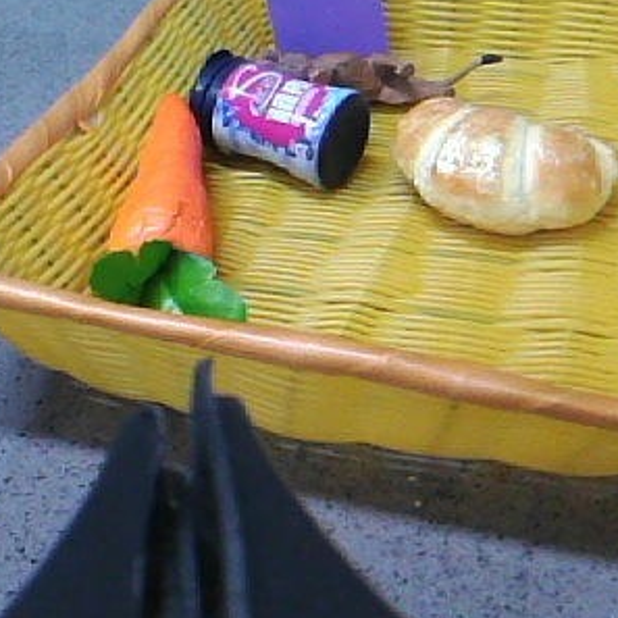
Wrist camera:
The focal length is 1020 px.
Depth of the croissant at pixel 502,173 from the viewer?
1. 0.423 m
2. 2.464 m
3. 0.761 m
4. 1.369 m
1

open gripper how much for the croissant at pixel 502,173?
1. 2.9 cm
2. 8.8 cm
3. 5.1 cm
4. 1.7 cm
3

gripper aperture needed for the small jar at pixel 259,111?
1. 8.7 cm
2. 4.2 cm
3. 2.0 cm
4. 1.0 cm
2

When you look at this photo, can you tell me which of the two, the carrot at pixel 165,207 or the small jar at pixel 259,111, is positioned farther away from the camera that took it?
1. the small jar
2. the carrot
1

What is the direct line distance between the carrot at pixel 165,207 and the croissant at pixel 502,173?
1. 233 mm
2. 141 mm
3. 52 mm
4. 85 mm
2

